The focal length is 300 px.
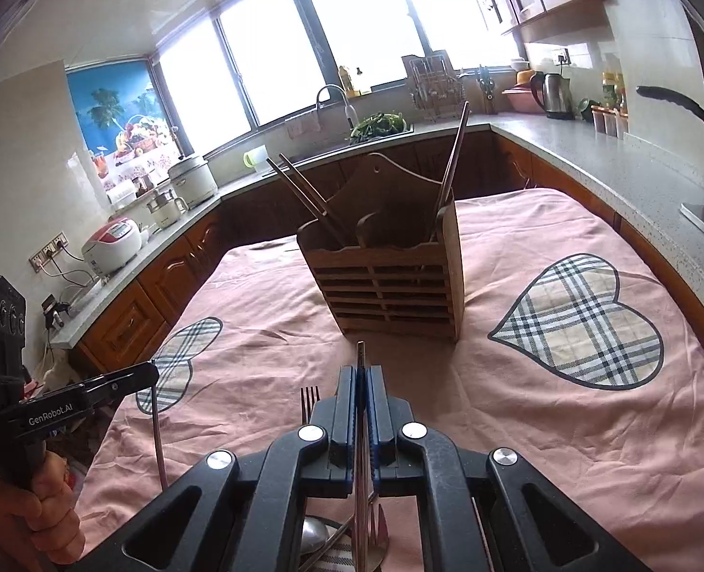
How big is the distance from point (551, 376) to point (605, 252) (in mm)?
226

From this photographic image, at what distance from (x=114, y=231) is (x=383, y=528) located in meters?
1.468

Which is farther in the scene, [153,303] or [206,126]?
[206,126]

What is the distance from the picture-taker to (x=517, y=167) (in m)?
0.873

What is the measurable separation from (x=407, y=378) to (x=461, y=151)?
119.9 centimetres

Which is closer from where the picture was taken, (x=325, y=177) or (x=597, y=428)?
(x=597, y=428)

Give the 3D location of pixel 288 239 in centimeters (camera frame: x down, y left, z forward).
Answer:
(-10.8, 14.8, 67.8)

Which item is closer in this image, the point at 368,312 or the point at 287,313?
the point at 368,312

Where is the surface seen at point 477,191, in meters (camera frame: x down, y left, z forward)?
(-0.444, -0.579, 1.241)

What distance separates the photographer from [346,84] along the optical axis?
60.01 inches

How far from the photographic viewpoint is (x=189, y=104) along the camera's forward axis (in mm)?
1863

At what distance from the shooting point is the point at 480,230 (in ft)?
1.489

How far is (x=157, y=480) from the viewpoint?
0.764 ft

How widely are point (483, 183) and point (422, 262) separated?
1186 mm

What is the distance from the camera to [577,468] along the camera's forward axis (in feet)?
0.458

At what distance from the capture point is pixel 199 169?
1542 mm

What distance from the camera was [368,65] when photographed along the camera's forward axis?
1.570 m
